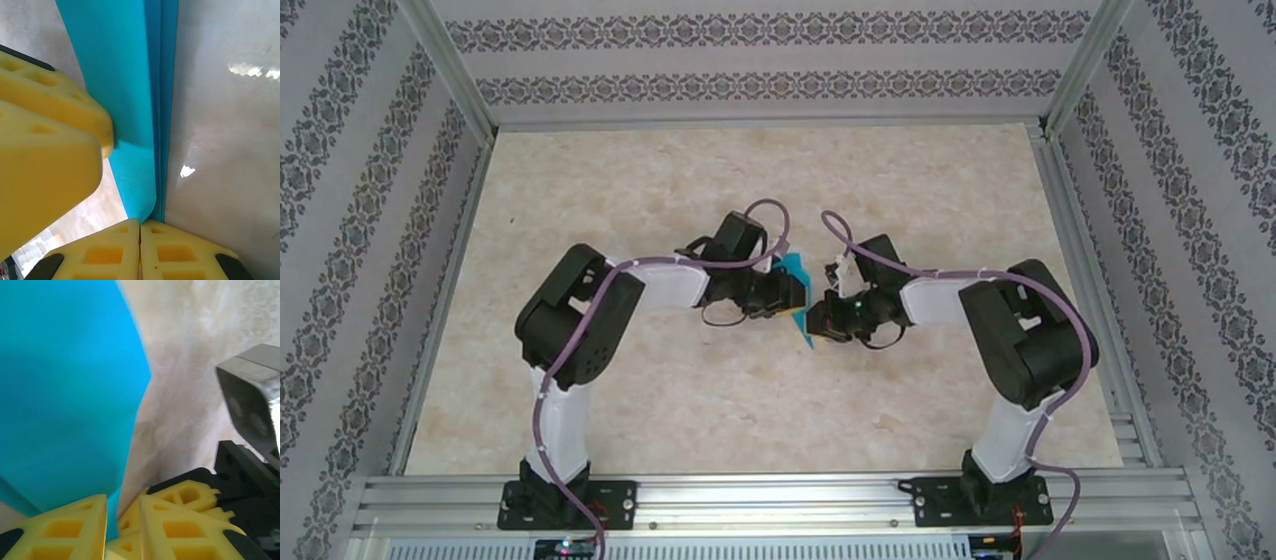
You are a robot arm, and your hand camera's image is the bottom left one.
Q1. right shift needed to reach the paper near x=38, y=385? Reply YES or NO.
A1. NO

